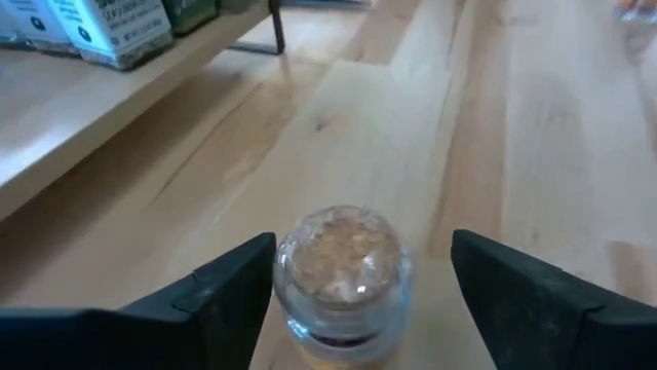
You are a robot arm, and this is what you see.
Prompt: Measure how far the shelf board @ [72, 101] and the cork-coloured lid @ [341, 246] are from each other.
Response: approximately 0.169 metres

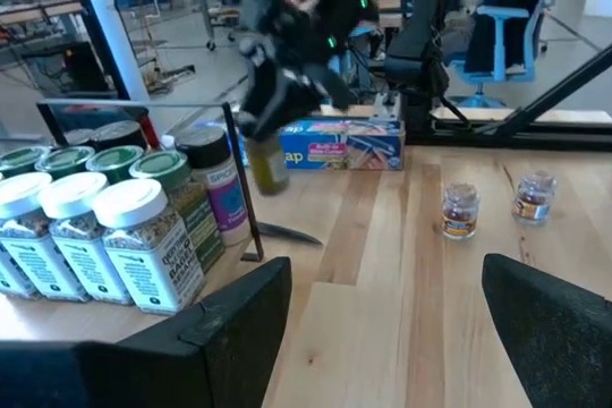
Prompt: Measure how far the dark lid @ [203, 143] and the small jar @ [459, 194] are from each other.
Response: approximately 0.266 metres

